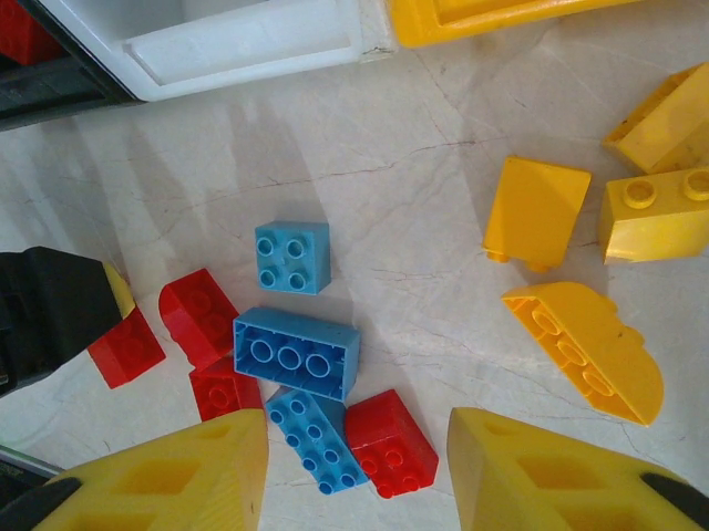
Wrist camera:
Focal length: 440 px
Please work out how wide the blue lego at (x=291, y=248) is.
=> 3.6 centimeters.
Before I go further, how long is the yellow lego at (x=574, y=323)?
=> 6.2 centimeters.
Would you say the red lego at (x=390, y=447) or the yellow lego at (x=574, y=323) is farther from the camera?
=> The red lego.
